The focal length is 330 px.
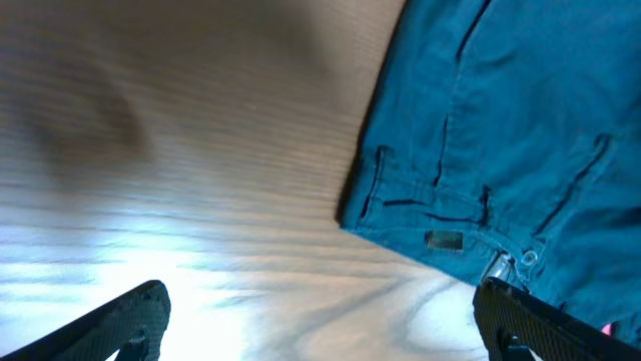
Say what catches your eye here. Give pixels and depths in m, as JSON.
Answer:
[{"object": "metal button", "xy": [501, 266], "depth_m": 0.279}]

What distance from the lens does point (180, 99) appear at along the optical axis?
0.141m

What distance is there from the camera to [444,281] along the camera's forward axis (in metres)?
0.260

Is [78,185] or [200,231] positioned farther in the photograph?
[200,231]

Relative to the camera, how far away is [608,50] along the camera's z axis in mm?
296

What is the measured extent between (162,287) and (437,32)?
0.206m

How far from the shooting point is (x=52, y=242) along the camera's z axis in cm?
12.6

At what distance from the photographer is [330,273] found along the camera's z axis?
199mm

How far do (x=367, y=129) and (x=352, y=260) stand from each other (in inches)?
3.22

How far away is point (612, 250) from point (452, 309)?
0.226m

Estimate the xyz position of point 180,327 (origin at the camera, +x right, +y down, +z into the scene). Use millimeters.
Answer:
(-69, 71, 157)

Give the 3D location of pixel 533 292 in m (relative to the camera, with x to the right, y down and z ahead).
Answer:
(0.209, 0.110, 0.319)

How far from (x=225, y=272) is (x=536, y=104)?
0.271 m

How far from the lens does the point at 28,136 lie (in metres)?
0.117

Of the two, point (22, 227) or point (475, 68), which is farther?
point (475, 68)

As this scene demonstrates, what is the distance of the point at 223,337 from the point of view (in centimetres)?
17.0

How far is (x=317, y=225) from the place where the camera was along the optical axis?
0.619ft

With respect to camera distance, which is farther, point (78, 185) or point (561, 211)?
point (561, 211)
